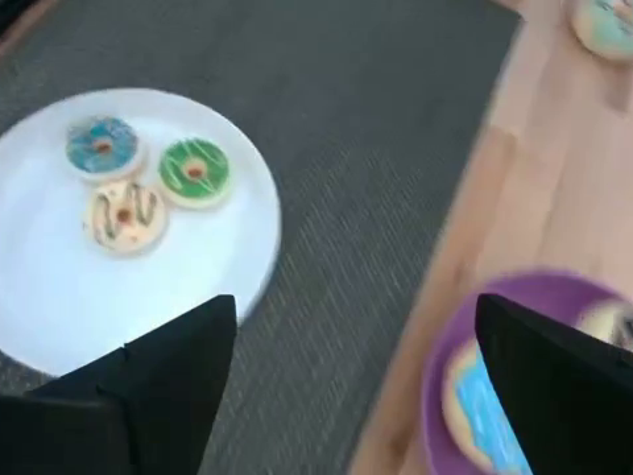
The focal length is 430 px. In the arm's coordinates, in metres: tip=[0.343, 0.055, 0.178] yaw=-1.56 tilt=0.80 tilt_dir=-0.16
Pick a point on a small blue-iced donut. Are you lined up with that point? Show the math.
Small blue-iced donut: pixel (104, 147)
Spot straight below the gripper: (292, 392)
Error right in the picture ≈ -0.131 m
Error up in the picture ≈ 0.148 m
Picture right, in the arm's axes = (cos(yaw), sin(yaw)) = (cos(-1.56), sin(-1.56)) = (0.011, -1.000)
Picture up, in the arm's axes = (-sin(yaw), cos(yaw)) = (1.000, 0.011)
Move = error right × picture right + error up × picture up = -0.131 × (0.011, -1.000) + 0.148 × (1.000, 0.011) = (0.147, 0.133) m
New position = tip + move = (0.343, 0.055) + (0.147, 0.133) = (0.490, 0.188) m
Distance to move = √(0.147² + 0.133²) = 0.198 m
Lined up (within 0.02 m)? 0.198 ≥ 0.02, so no
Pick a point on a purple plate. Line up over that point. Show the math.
Purple plate: pixel (550, 290)
Spot straight below the gripper: (292, 392)
Error right in the picture ≈ 0.174 m
Error up in the picture ≈ 0.065 m
Picture right, in the arm's axes = (cos(yaw), sin(yaw)) = (cos(-1.56), sin(-1.56)) = (0.011, -1.000)
Picture up, in the arm's axes = (-sin(yaw), cos(yaw)) = (1.000, 0.011)
Move = error right × picture right + error up × picture up = 0.174 × (0.011, -1.000) + 0.065 × (1.000, 0.011) = (0.067, -0.173) m
New position = tip + move = (0.343, 0.055) + (0.067, -0.173) = (0.410, -0.118) m
Distance to move = √(0.067² + (-0.173)²) = 0.186 m
Already lined up (within 0.02 m)? 0.186 ≥ 0.02, so no
